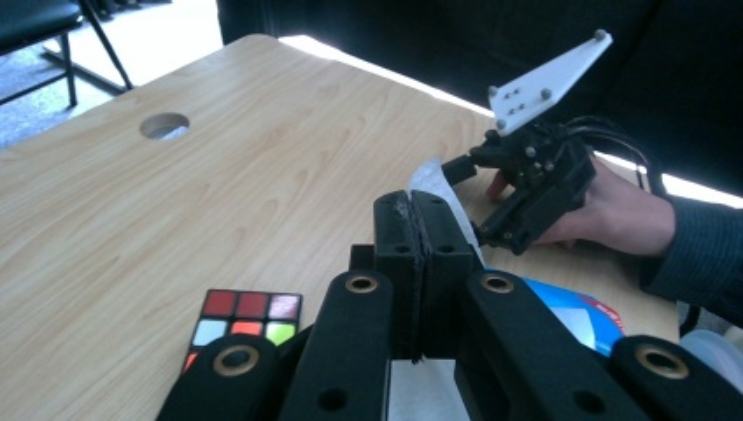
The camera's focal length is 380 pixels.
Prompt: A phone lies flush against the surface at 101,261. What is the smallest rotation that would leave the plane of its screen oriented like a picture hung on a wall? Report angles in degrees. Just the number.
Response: 90

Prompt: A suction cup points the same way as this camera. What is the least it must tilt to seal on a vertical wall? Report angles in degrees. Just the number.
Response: 47

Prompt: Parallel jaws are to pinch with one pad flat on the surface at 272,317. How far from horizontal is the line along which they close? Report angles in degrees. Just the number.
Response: 90

